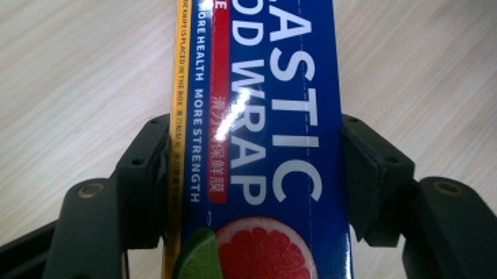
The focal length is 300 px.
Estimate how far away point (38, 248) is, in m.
0.064
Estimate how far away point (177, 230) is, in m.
0.081
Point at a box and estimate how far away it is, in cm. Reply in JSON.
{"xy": [258, 226], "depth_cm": 8.1}
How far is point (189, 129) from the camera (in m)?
0.089
